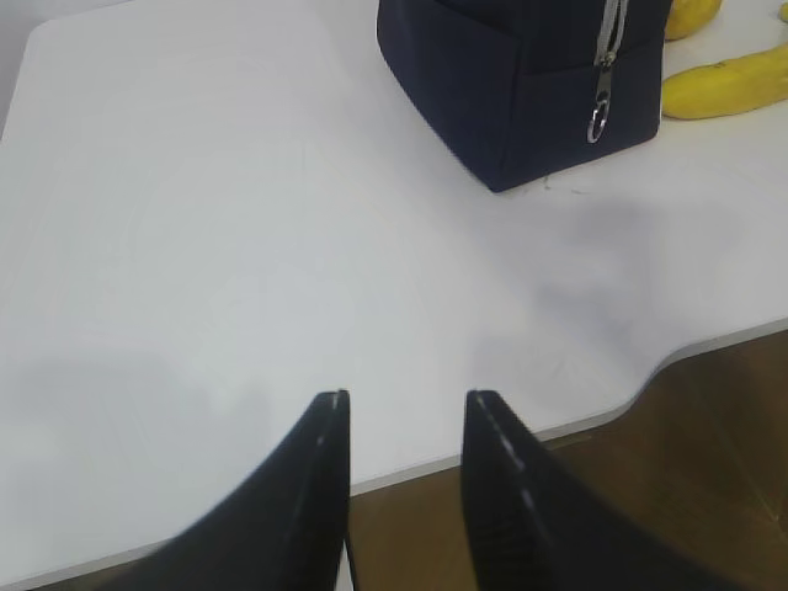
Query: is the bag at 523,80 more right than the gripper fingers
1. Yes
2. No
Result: 1
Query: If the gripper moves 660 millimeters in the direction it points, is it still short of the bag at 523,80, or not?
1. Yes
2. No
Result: 2
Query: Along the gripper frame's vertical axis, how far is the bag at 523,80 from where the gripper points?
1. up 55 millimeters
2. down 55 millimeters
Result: 1
